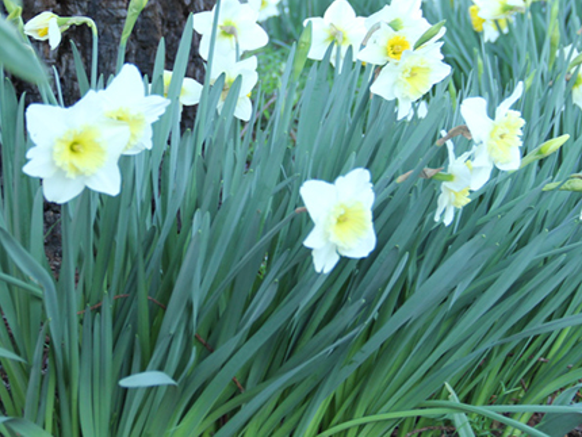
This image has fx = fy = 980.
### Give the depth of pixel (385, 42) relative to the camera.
90.7 centimeters

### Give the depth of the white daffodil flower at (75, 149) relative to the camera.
77.5 centimeters

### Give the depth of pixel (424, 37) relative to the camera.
89.3 centimeters

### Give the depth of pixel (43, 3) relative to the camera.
110.6 centimeters

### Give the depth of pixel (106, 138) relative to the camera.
77.3 centimeters

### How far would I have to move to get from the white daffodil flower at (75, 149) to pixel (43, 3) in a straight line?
37.2 centimeters

